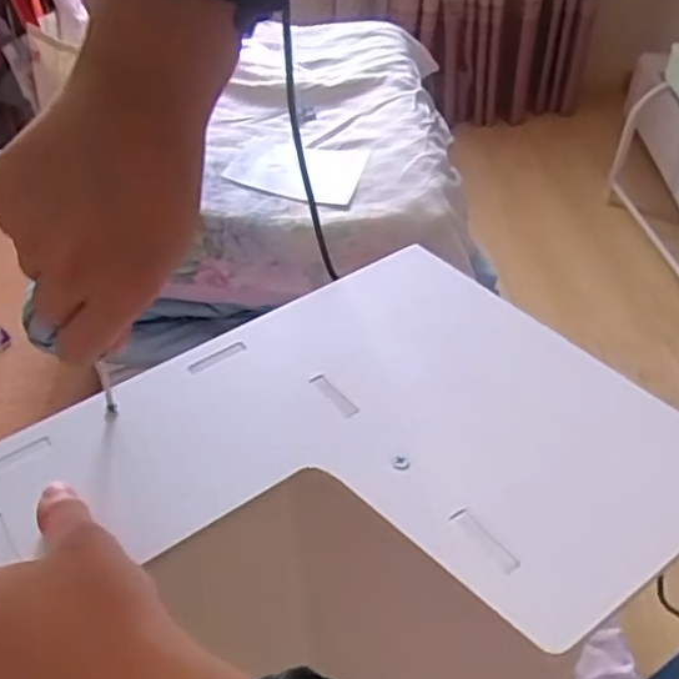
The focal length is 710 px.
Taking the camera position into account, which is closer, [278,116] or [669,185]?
[278,116]

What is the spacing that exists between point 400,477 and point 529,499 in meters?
0.051

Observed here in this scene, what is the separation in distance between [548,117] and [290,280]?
198.2 centimetres

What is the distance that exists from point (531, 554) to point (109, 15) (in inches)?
9.28

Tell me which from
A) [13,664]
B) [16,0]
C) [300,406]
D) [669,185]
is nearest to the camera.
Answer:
[13,664]

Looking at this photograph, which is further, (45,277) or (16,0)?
(16,0)

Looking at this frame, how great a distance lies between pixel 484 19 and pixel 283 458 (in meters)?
2.265

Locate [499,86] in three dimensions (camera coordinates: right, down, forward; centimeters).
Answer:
(53.3, -84.2, 236.5)

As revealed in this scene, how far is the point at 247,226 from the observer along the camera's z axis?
0.684m

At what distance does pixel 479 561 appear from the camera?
0.853ft

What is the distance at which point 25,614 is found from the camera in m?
0.211

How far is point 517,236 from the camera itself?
1.930m

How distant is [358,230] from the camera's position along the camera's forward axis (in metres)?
0.684

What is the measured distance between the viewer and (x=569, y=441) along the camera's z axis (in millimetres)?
306

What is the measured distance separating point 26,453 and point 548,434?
228 millimetres

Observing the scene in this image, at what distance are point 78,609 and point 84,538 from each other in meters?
0.040

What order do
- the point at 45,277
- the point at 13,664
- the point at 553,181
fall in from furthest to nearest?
the point at 553,181
the point at 45,277
the point at 13,664

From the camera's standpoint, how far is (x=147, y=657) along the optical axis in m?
0.189

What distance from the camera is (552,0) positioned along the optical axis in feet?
7.297

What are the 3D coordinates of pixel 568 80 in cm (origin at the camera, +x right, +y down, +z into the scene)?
(76.1, -86.3, 237.2)

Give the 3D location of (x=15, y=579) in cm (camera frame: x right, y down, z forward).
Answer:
(-10.2, 7.5, 22.0)

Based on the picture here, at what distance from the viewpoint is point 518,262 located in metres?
1.870

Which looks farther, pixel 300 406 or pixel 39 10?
pixel 39 10
